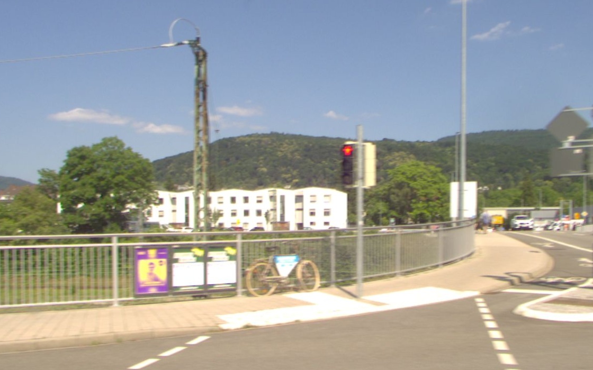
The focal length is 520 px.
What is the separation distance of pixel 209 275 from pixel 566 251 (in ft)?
58.6

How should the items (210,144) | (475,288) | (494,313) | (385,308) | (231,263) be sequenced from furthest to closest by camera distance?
(210,144) → (475,288) → (231,263) → (385,308) → (494,313)

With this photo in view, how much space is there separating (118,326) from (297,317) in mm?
2846

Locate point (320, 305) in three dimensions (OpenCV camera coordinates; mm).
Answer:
(450, 2190, 9621)

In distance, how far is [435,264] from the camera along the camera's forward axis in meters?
15.1

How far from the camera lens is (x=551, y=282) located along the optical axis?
13.1 m

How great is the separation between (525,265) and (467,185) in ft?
11.1

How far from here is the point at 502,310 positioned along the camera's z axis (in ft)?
29.7

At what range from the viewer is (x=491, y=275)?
542 inches

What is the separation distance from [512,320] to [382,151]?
415 centimetres

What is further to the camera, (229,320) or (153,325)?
(229,320)

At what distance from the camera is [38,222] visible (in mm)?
78358

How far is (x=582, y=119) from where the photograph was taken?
35.7 feet

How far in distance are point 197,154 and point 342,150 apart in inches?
404

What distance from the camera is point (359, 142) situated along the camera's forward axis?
10.6 metres

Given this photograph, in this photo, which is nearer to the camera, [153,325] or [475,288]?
[153,325]

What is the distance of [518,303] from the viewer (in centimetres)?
986

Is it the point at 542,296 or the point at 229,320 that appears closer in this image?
the point at 229,320

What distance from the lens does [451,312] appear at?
8923mm

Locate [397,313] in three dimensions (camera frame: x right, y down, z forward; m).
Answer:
(1.78, 2.19, 9.03)

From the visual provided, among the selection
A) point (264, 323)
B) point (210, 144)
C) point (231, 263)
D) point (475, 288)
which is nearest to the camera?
point (264, 323)

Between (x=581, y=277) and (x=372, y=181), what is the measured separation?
7421 mm

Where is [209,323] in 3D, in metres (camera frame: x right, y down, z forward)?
(-1.35, 2.08, 7.95)
